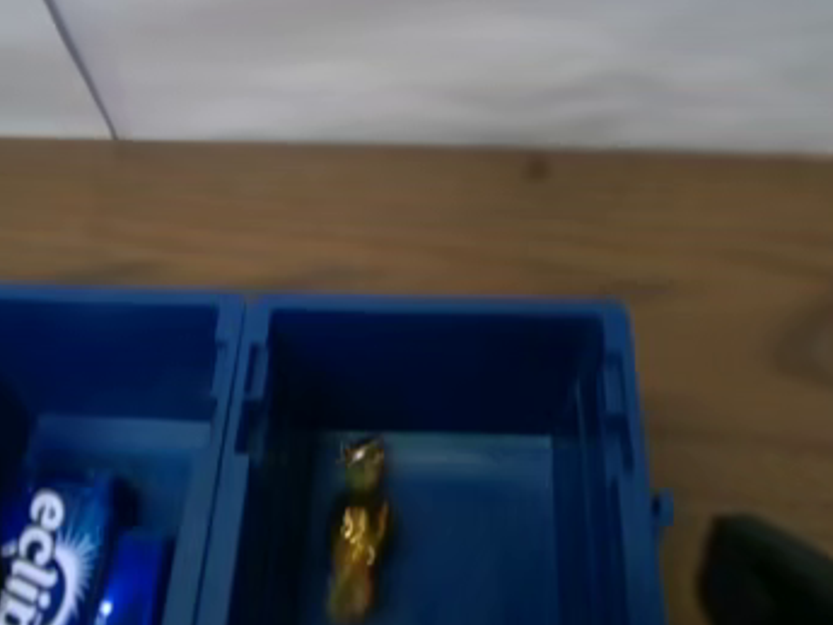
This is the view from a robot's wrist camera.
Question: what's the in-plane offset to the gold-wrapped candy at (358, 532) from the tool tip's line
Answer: 0.1 in left; 4.3 in down.

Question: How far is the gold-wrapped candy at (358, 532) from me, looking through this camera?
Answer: 9.4 in.

